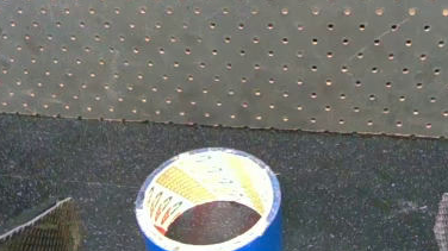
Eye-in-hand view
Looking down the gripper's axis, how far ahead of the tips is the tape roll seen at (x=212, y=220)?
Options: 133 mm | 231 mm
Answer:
133 mm
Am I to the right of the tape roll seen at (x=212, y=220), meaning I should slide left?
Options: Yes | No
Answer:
Yes
